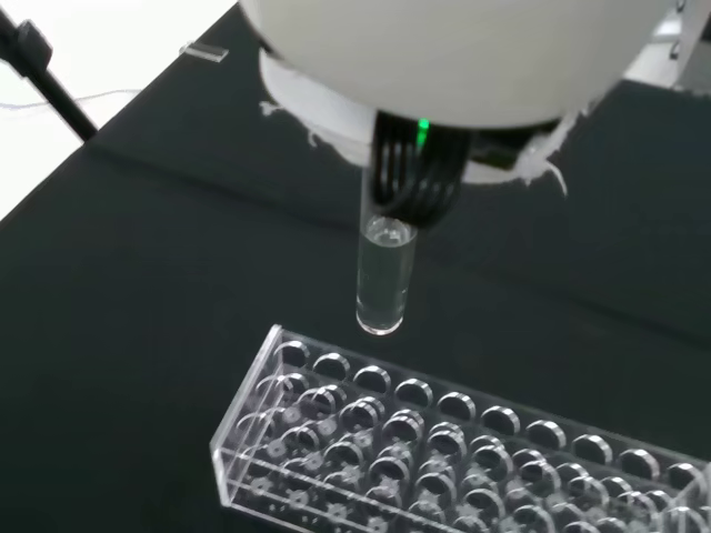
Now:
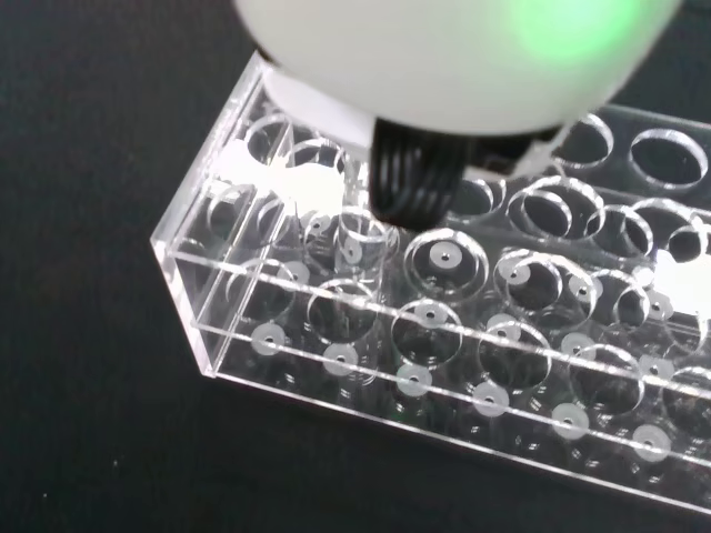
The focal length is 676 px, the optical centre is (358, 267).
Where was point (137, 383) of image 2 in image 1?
[188, 507]
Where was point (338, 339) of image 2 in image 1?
[297, 488]
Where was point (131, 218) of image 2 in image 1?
[190, 409]
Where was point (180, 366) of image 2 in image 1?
[211, 499]
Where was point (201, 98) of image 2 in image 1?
[234, 333]
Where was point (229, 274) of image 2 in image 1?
[240, 458]
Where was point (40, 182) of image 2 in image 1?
[140, 384]
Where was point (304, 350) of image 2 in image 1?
[278, 495]
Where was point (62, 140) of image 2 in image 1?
[154, 358]
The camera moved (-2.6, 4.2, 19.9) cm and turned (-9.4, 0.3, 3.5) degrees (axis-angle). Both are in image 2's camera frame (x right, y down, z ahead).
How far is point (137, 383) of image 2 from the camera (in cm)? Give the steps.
Same point in image 1: (188, 507)
Lens distortion: small
Without the rotation = (188, 507) rotated by (9.4, -0.3, -3.5) degrees = (203, 398)
Parallax in x = 203 - 137 = 66 px
Pixels from centre = 203 - 358 = -155 px
Depth = (focal length * move right - pixels from centre * move ahead) / parallax = (676 * (-2.6) - (-155) * 19.9) / 66 = (-1757.6 - (-3084.5)) / 66 = 1326.9 / 66 = 20.1 cm
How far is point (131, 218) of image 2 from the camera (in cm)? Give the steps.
Same point in image 1: (190, 409)
Lens distortion: small
Without the rotation = (190, 409) rotated by (9.4, -0.3, -3.5) degrees = (195, 306)
Parallax in y = 306 - 218 = 88 px
Pixels from centre = 306 - 267 = 39 px
Depth = (focal length * move down - pixels from centre * move ahead) / parallax = (676 * 4.2 - 39 * 19.9) / 88 = (2839.2 - 776.1) / 88 = 2063.1 / 88 = 23.4 cm
